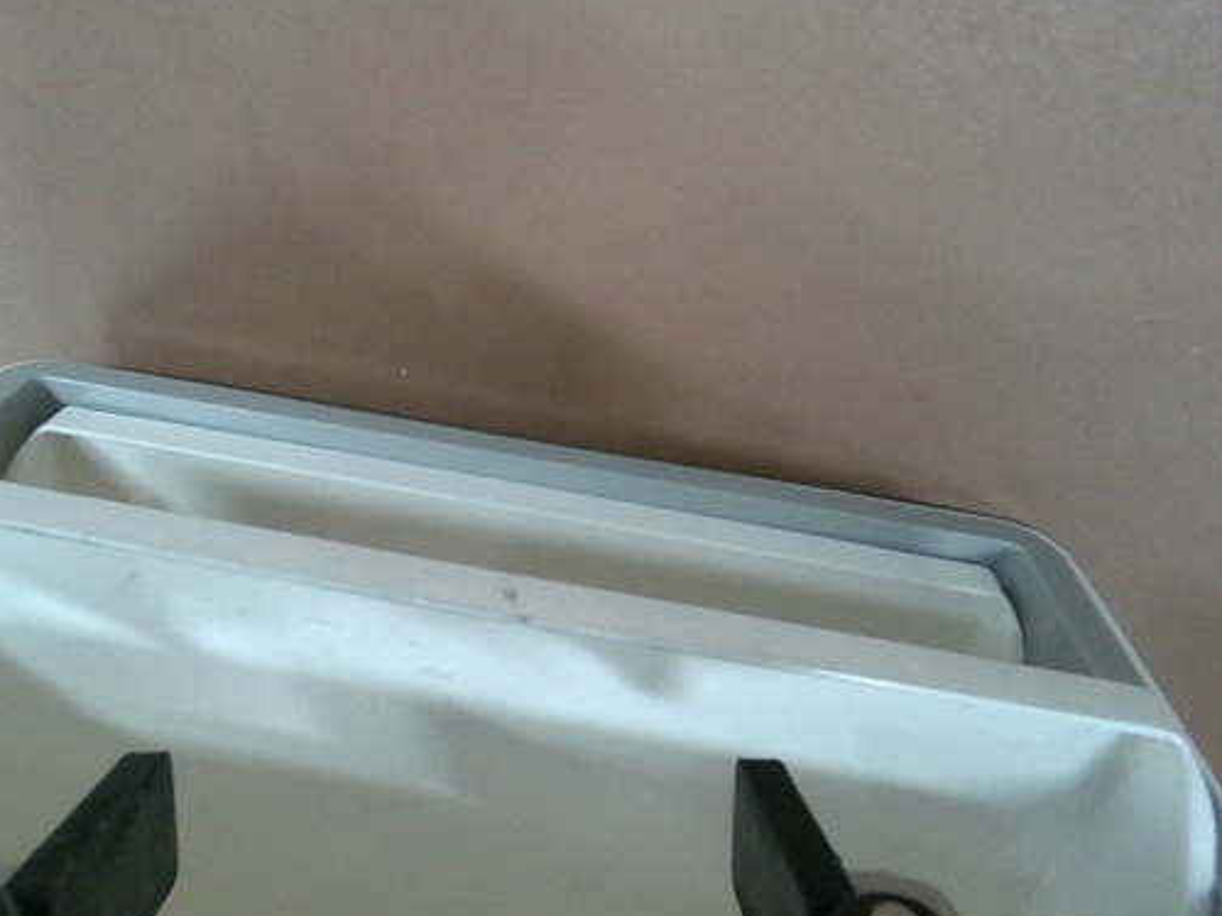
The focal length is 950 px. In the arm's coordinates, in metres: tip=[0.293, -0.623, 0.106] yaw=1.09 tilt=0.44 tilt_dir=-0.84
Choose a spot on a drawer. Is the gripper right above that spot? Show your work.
Drawer: pixel (459, 713)
Where the gripper would land: (478, 720)
Offset right in the picture: about -0.003 m
Offset up in the picture: about 0.002 m
Picture right, in the arm's axes = (cos(yaw), sin(yaw)) = (cos(1.09), sin(1.09)) = (0.462, 0.887)
Picture up, in the arm's axes = (-sin(yaw), cos(yaw)) = (-0.887, 0.462)
Move = offset right * picture right + offset up * picture up = -0.003 * (0.462, 0.887) + 0.002 * (-0.887, 0.462) = (-0.003, -0.002) m
New position = tip + move = (0.293, -0.623) + (-0.003, -0.002) = (0.290, -0.625) m
Length of the move = sqrt((-0.003)^2 + (-0.002)^2) = 0.004 m
Lined up (within 0.02 m)? 0.004 < 0.02, so yes
